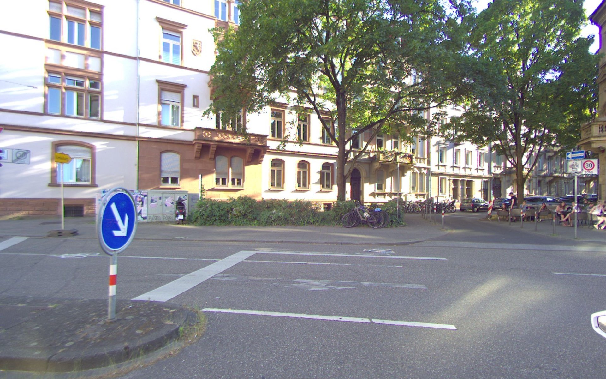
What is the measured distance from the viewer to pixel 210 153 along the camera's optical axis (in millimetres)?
21710

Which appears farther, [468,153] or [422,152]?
[468,153]

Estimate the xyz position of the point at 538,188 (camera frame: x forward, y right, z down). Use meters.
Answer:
(47.71, 35.82, -0.56)

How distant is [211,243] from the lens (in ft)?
31.8

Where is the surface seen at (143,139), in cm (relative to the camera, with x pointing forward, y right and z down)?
(1982, -1035, -319)

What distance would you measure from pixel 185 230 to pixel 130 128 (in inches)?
427

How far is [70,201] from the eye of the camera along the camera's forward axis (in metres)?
18.1

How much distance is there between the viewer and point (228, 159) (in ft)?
74.6

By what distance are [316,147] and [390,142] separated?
29.5 feet

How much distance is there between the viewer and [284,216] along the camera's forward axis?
1487cm

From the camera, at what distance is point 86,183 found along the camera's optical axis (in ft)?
60.5

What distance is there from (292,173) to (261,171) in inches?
107

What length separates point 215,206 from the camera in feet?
49.1

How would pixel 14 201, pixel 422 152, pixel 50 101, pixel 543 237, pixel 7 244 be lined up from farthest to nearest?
pixel 422 152
pixel 50 101
pixel 14 201
pixel 543 237
pixel 7 244

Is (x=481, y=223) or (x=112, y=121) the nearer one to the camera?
(x=481, y=223)

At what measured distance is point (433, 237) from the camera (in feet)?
37.2

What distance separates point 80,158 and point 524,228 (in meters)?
24.6

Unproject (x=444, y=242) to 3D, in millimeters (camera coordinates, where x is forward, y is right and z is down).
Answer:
(10549, 4741, 1664)

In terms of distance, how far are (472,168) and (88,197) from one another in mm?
39442

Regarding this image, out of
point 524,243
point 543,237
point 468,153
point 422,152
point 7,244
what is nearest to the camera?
point 7,244

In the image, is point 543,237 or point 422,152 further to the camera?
point 422,152

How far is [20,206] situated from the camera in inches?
666

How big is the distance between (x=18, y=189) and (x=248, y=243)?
51.6ft
